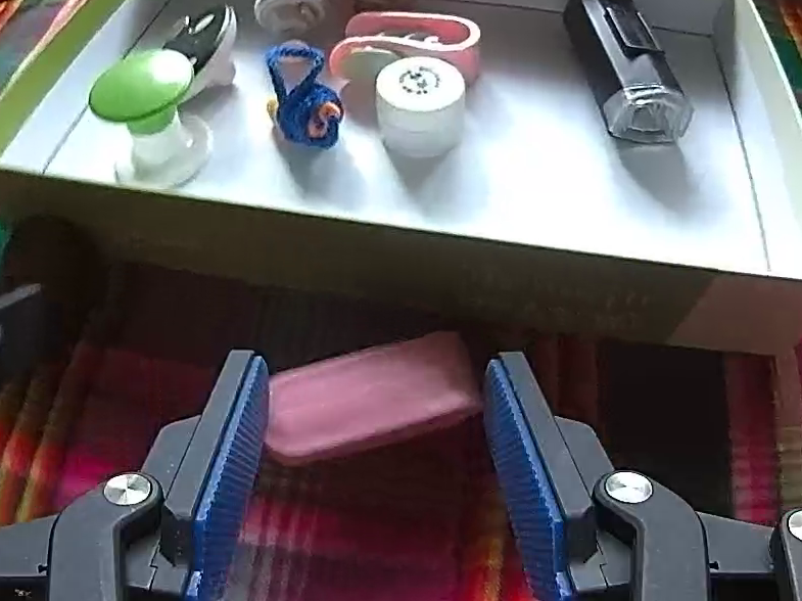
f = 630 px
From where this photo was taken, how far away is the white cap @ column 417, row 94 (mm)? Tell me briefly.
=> It's about 184 mm away.
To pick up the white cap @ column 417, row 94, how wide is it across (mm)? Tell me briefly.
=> It's about 26 mm across.
